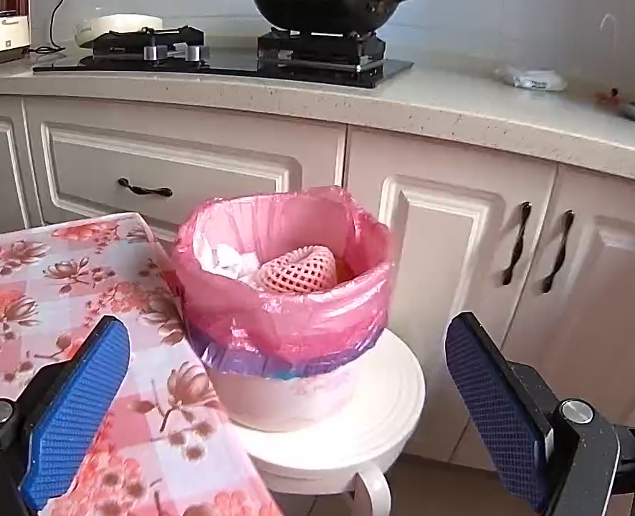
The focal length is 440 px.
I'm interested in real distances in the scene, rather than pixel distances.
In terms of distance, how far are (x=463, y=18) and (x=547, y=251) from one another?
26.37 inches

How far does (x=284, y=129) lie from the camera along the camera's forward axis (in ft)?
2.018

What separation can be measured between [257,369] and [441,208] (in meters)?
0.338

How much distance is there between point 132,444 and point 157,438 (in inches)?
0.84

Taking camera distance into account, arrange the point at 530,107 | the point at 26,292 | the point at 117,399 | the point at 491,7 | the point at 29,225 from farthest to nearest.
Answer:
1. the point at 29,225
2. the point at 491,7
3. the point at 530,107
4. the point at 26,292
5. the point at 117,399

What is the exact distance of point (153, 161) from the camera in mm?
729

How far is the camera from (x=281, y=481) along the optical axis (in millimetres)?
486

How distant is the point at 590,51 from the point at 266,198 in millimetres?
893

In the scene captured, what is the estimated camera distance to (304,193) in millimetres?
574

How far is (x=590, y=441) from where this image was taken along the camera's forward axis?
2.75 inches

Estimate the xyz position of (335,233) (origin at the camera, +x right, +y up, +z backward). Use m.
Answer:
(0.023, 0.031, -0.570)

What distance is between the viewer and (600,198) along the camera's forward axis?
19.89 inches

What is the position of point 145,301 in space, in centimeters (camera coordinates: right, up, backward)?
(-19.1, -5.2, -46.9)

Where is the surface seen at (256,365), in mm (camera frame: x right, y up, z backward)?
(-58, -106, -421)

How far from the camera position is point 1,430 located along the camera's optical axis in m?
0.067

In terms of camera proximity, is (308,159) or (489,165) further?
(308,159)

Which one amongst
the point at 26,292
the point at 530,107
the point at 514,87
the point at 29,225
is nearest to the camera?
the point at 26,292

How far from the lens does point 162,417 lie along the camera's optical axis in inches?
13.29

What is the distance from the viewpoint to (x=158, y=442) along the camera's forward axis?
315 millimetres

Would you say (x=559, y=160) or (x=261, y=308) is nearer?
(x=261, y=308)

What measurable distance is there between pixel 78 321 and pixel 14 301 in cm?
9.9

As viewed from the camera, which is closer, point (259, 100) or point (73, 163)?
point (259, 100)

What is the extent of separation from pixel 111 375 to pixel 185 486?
9.06 inches
